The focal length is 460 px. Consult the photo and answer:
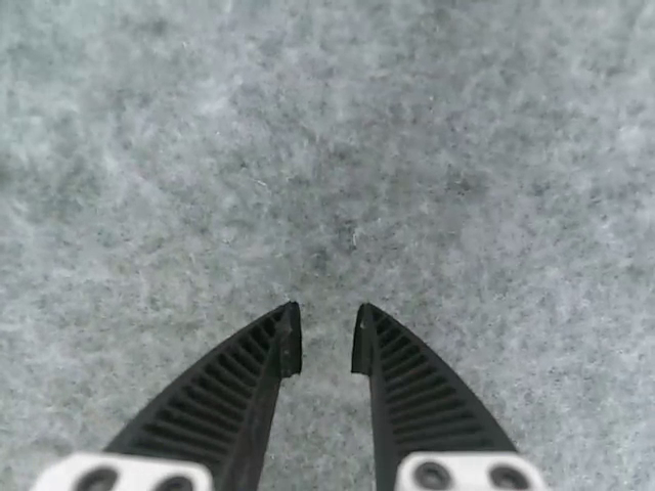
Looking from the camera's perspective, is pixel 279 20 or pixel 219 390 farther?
pixel 279 20

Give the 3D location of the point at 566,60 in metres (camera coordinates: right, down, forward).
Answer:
(0.068, -0.055, 0.137)

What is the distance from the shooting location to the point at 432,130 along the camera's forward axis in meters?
0.14

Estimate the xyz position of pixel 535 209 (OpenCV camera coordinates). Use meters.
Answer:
(0.061, -0.011, 0.141)

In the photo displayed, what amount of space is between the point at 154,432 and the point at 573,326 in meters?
0.12

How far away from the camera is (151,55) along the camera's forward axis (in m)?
0.13

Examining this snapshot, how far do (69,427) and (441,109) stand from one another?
0.481ft

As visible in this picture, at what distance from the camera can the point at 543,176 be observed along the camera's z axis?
0.14m

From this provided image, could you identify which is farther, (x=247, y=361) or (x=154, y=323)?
(x=154, y=323)

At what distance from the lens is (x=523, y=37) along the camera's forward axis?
13.5 centimetres

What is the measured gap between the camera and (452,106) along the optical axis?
0.447 ft

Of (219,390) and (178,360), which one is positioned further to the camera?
(178,360)

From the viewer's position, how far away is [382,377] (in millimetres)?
100

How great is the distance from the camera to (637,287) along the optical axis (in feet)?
0.48

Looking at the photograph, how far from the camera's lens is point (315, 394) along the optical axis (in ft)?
0.47

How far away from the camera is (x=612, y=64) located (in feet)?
0.45

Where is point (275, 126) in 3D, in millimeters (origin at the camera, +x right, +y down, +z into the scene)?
(-18, -35, 133)

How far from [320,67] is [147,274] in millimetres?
78

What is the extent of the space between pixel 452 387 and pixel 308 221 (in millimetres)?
64

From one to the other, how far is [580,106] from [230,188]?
10.7 centimetres

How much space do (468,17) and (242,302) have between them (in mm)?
106
